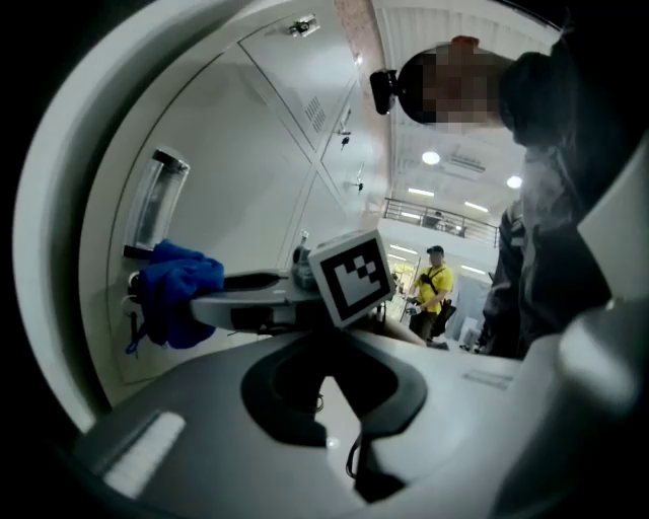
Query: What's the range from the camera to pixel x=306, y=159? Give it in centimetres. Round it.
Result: 29 cm from the camera.
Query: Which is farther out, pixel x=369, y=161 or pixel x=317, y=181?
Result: Pixel x=369, y=161 is the farther one.
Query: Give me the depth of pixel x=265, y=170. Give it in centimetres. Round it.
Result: Somewhere near 21 cm.
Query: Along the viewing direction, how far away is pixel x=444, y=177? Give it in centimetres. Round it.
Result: Around 350 cm.
